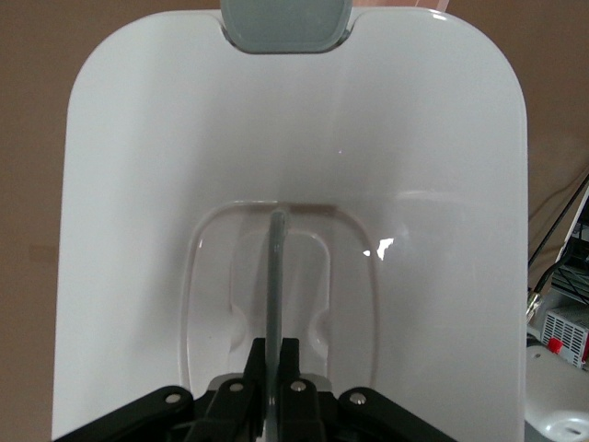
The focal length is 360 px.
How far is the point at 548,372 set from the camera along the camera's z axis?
51.5 centimetres

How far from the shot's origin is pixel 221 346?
0.635ft

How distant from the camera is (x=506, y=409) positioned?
0.574 ft

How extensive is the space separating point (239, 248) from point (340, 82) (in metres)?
0.100

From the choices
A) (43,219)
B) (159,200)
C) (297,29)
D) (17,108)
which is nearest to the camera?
(297,29)

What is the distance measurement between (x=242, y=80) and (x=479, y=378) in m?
0.192

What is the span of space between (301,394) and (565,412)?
20.95 inches

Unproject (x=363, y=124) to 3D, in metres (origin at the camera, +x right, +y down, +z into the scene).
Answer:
(0.034, -0.051, 0.182)

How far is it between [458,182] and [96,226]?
185mm

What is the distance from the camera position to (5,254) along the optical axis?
0.444 m

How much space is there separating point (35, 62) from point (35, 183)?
5.47 inches

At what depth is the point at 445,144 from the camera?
17.7cm

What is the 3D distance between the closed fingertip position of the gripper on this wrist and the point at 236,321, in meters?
0.039

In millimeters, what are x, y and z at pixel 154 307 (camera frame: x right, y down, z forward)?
(-77, 44, 192)

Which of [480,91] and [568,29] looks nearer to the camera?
[480,91]

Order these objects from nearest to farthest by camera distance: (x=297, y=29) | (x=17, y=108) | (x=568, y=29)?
(x=297, y=29), (x=17, y=108), (x=568, y=29)

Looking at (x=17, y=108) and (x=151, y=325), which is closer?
(x=151, y=325)

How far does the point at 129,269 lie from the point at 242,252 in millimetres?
60

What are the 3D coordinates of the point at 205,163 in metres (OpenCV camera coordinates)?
(-0.049, -0.033, 0.189)

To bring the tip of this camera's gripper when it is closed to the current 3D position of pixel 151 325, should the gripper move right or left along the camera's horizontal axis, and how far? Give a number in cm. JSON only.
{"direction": "left", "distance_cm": 6.8}

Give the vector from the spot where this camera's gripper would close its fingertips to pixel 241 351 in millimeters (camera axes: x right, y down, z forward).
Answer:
(-20, 6, 28)

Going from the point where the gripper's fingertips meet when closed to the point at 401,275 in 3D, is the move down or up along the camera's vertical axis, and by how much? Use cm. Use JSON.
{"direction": "up", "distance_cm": 3.6}

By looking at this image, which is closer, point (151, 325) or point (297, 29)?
point (297, 29)

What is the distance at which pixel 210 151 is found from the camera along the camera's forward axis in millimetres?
188

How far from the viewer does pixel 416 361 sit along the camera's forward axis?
0.183 metres

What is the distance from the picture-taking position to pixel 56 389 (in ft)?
0.572

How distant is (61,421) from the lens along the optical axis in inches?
6.81
